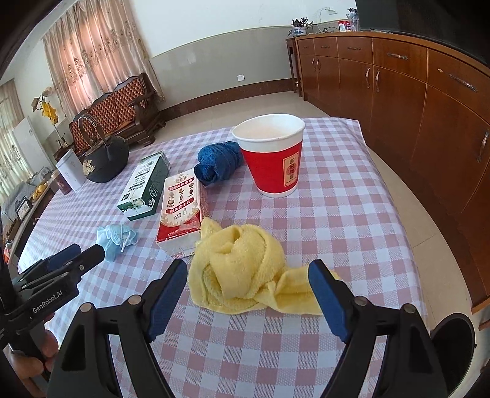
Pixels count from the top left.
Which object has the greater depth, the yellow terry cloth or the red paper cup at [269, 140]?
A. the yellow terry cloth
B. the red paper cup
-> B
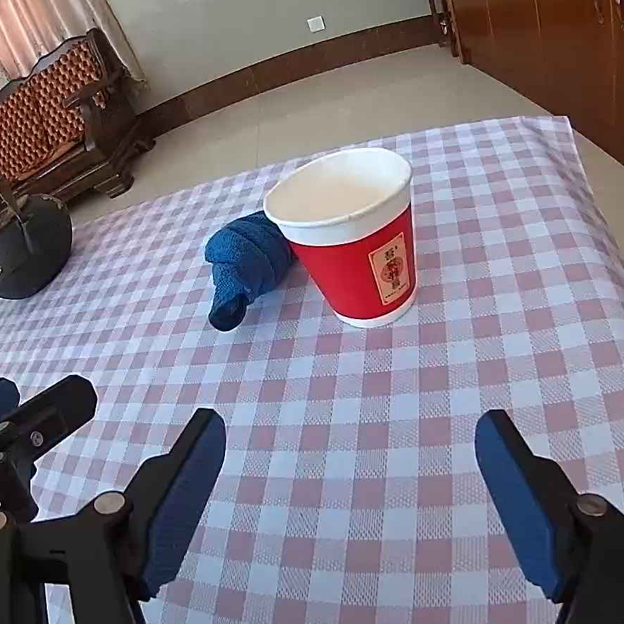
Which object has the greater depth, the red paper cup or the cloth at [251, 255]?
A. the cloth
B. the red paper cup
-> A
